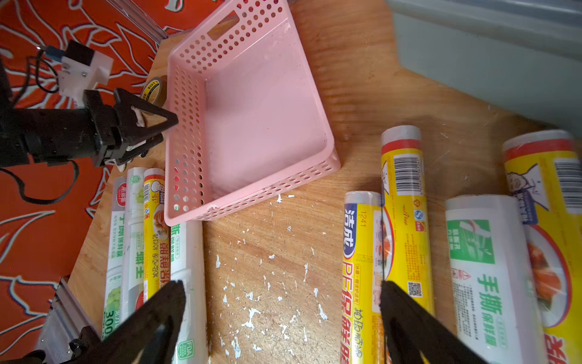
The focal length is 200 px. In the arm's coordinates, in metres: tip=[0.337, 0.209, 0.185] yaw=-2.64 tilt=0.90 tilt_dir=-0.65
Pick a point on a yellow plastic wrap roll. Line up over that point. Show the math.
Yellow plastic wrap roll: pixel (362, 267)
Where the gripper would land: (347, 274)
Gap right in the picture: about 0.016 m
Gap up in the picture: about 0.006 m
Picture right, in the arm's axes = (cos(yaw), sin(yaw)) = (cos(-2.64), sin(-2.64)) = (-0.877, -0.481)
Picture up, in the arm's axes = (-sin(yaw), cos(yaw)) = (0.481, -0.877)
Move = gap right * picture right + gap up * picture up = 0.016 * (-0.877, -0.481) + 0.006 * (0.481, -0.877) = (-0.011, -0.013) m
Target = tip + move = (0.337, 0.209) + (-0.011, -0.013) = (0.326, 0.196) m
Length of the move = sqrt((-0.011)^2 + (-0.013)^2) = 0.017 m
Lined up already (within 0.02 m)? 0.017 < 0.02, so yes
